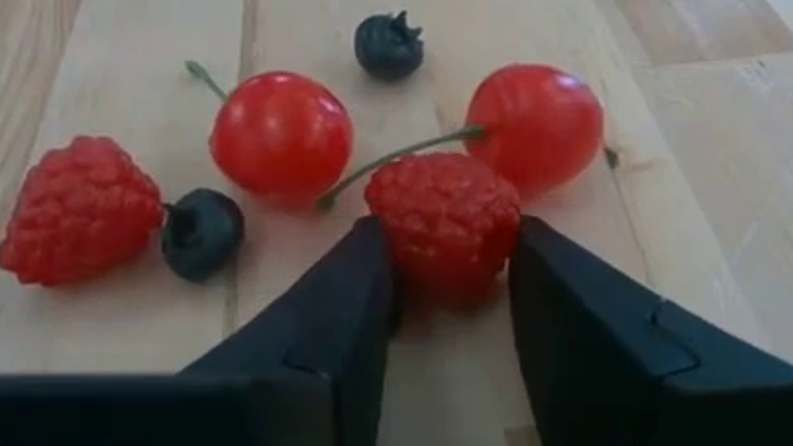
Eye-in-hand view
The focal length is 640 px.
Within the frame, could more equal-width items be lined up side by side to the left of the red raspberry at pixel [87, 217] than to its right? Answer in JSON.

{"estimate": "no"}

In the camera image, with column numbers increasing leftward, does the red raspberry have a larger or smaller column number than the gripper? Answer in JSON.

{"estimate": "larger"}

